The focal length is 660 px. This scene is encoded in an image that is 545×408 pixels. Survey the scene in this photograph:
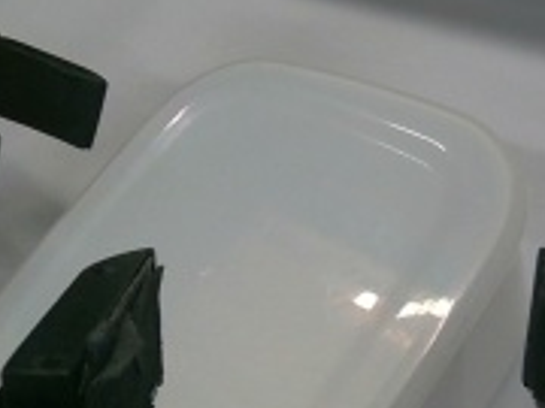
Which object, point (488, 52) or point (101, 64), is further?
point (101, 64)

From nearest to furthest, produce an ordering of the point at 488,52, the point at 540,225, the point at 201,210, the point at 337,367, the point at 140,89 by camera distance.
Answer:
1. the point at 337,367
2. the point at 201,210
3. the point at 540,225
4. the point at 488,52
5. the point at 140,89

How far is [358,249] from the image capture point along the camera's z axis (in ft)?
0.461

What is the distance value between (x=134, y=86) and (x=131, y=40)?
0.037 meters

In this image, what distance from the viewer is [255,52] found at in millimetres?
303

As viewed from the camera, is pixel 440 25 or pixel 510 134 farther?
pixel 440 25

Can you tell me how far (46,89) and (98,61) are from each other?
0.146m

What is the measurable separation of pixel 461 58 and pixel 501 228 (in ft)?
0.449

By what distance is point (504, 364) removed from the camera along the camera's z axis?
0.178 meters

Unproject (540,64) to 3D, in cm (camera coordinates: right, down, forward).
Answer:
(9.4, -4.8, 23.2)

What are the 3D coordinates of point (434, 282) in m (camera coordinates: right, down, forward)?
(0.032, 0.016, 0.128)

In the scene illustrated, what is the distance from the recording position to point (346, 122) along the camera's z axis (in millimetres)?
161

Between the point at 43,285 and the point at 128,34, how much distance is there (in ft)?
0.701

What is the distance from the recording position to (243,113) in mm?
180

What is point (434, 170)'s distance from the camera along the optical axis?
14.3 centimetres

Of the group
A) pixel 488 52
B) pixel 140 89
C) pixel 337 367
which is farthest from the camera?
pixel 140 89

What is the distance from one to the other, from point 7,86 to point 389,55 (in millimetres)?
142

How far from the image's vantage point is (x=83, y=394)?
2.77 inches

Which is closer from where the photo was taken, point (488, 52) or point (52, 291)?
point (52, 291)

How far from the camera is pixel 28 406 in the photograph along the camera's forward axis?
0.070m

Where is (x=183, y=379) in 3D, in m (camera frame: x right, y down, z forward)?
(-0.019, 0.038, 0.141)

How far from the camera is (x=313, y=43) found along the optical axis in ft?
0.953

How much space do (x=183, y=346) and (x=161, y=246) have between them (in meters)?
0.030
